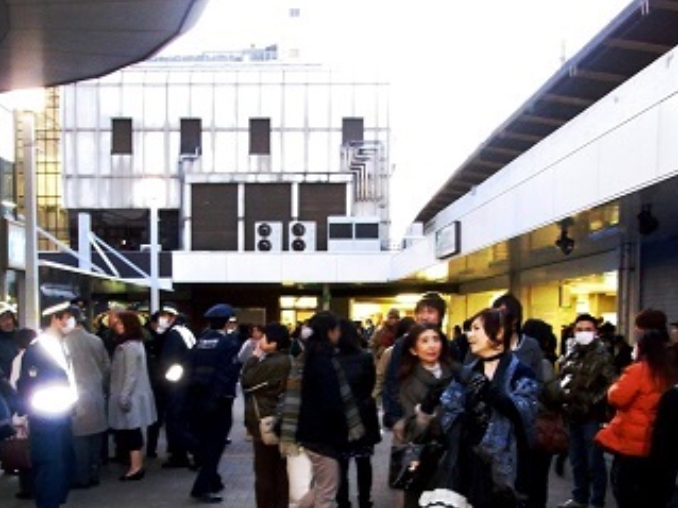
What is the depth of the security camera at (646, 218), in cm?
1050.0
